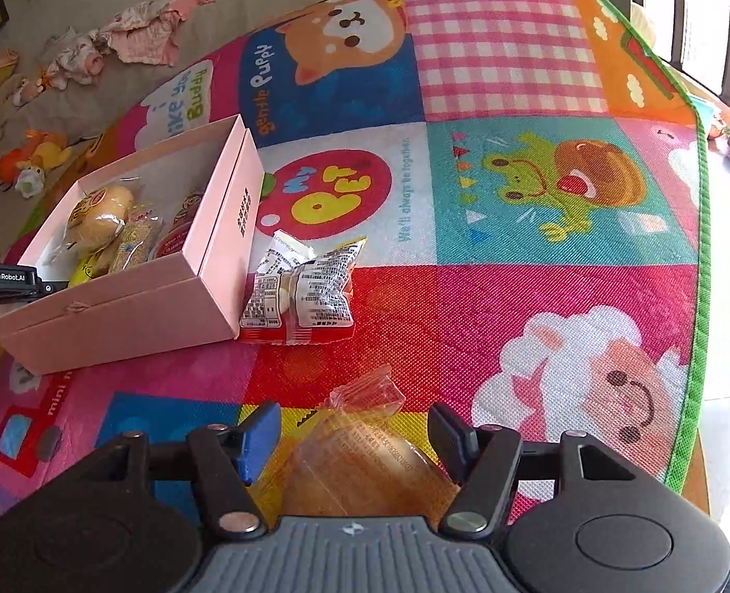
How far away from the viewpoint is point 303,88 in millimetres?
365

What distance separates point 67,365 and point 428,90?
0.398 metres

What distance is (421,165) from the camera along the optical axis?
31.1 centimetres

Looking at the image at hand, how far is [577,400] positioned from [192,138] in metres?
0.352

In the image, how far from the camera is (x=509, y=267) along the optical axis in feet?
0.728

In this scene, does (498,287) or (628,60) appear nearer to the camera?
(498,287)

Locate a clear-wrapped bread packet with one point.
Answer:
(364, 465)

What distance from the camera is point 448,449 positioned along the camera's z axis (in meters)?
0.104

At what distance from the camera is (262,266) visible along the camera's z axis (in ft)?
0.743

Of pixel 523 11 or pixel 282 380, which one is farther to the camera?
pixel 523 11

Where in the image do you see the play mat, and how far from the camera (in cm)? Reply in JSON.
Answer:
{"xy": [530, 305], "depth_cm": 20.1}

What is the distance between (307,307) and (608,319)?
168 millimetres

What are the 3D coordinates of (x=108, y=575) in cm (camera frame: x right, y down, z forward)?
(-3.6, 3.9, 3.4)

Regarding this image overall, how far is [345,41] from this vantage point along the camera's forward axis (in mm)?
351

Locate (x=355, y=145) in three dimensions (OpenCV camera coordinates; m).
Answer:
(-0.008, -0.144, 0.350)

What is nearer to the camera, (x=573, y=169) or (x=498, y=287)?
(x=498, y=287)

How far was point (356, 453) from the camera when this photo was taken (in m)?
0.125

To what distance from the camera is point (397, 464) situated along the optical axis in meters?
0.122

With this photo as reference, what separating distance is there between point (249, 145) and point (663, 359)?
344 mm
